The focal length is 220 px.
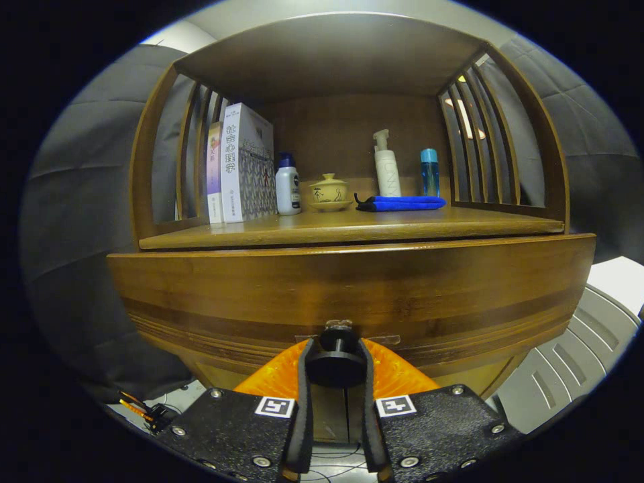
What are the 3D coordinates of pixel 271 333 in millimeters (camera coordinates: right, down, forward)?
(-40, 81, 154)

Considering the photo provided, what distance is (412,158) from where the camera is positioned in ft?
1.53

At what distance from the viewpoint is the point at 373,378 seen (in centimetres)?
8.5

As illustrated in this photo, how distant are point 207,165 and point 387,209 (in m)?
0.34

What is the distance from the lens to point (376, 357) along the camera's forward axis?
0.11 m

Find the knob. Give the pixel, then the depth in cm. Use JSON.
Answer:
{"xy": [336, 365], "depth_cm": 10.8}

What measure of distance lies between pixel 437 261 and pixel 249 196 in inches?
12.61

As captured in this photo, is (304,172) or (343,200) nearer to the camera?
(343,200)

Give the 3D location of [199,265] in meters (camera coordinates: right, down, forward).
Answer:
(-0.097, 0.021, 0.153)

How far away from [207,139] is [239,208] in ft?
0.67

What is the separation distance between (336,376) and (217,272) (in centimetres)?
11.7

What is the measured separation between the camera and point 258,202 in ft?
1.28

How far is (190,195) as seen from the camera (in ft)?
1.09

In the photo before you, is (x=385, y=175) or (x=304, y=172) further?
(x=304, y=172)

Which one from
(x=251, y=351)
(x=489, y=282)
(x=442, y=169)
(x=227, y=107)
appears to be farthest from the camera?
(x=442, y=169)

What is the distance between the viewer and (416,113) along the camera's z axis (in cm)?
43.3

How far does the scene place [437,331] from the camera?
0.439 ft

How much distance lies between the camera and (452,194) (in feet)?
1.51
